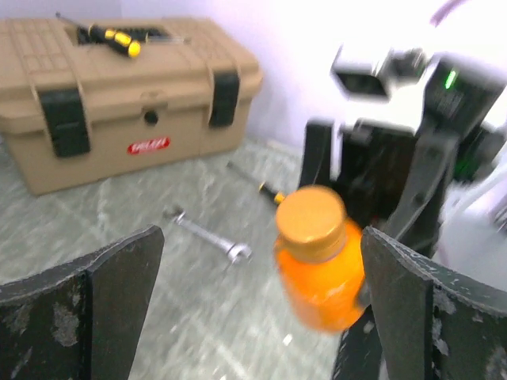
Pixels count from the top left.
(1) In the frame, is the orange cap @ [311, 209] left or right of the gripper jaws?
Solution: Right.
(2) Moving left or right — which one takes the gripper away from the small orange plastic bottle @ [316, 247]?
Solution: Left.
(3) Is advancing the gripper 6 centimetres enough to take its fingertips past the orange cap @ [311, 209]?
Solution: Yes.
